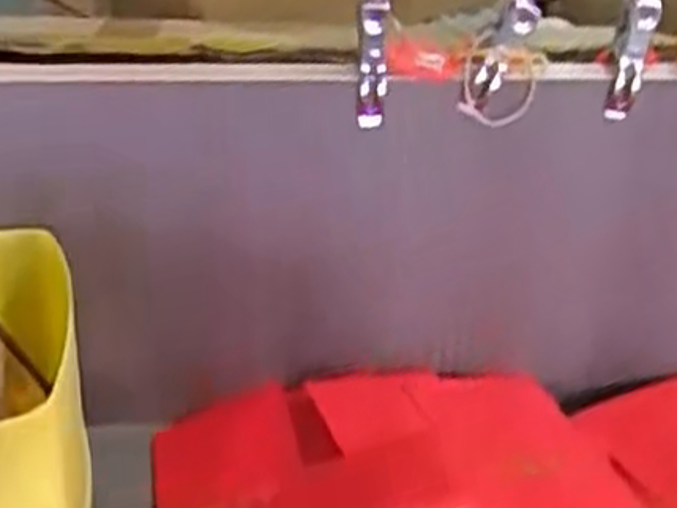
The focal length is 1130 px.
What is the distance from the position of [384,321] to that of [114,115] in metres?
0.18

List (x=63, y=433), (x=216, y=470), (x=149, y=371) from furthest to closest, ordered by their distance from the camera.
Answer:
(x=149, y=371), (x=216, y=470), (x=63, y=433)

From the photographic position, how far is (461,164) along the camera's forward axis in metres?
0.55

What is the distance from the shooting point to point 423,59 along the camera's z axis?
1.728 feet

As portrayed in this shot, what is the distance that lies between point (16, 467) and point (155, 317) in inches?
7.20

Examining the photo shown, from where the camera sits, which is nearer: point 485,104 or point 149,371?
point 485,104

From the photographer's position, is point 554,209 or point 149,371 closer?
point 554,209

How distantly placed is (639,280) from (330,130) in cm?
18.2

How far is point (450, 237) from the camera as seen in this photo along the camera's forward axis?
0.58 metres

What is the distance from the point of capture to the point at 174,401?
64.2 centimetres

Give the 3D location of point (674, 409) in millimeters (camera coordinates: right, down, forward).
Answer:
(174, 81, 589)

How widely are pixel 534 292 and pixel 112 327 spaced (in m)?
0.23

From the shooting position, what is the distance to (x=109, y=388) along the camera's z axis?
638 mm

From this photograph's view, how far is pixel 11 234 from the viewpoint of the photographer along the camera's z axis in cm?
54.7

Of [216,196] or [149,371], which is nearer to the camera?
[216,196]

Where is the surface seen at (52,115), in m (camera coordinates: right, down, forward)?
(-0.136, -0.066, 0.540)

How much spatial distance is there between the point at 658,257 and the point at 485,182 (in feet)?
0.33

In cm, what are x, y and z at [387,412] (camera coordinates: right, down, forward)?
(2.3, 7.5, 53.7)

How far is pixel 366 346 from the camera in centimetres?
62.6

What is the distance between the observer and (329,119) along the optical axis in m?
0.54

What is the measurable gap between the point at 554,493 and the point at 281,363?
18.8 centimetres

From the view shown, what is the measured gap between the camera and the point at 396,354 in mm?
627

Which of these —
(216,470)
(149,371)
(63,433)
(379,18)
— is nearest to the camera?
(63,433)
